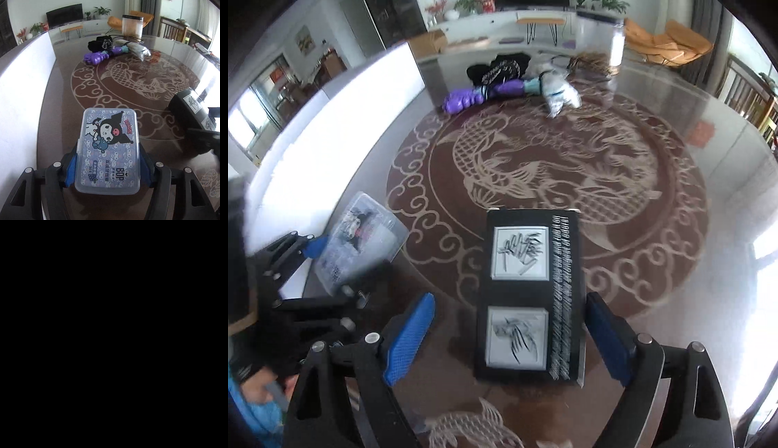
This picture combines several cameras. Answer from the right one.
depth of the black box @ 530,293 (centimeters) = 10
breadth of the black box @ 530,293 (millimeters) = 56
